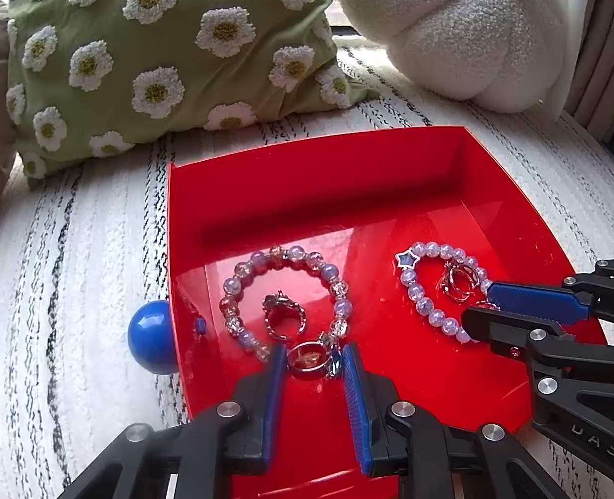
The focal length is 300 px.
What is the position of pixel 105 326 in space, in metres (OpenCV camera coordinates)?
(-0.128, 0.045, 0.157)

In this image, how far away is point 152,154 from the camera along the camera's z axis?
247mm

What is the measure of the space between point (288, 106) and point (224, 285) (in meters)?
0.179

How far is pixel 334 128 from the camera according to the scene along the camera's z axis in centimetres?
26.4

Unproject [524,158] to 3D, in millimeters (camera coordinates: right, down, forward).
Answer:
(240, -107, 265)

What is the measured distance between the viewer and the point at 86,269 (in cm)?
17.9

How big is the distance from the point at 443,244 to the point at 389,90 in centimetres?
22.7

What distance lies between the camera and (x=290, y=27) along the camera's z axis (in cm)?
20.8

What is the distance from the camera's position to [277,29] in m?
0.205

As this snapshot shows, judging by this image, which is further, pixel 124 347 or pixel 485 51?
pixel 485 51

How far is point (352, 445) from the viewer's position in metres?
0.124

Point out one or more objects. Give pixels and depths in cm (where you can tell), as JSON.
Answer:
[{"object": "green daisy cushion", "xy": [161, 47], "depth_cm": 18.2}, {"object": "blue ball", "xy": [152, 336], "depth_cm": 11.0}, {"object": "red tray", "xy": [310, 180], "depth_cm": 18.8}, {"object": "white plush", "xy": [454, 22]}, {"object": "silver ring", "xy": [308, 360]}]

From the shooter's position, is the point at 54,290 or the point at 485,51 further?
the point at 485,51

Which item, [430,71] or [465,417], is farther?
[430,71]

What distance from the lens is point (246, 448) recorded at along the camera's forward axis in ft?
0.208

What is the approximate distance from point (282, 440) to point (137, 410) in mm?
82

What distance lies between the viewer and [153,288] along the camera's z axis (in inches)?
6.77

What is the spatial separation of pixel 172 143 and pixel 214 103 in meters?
0.061
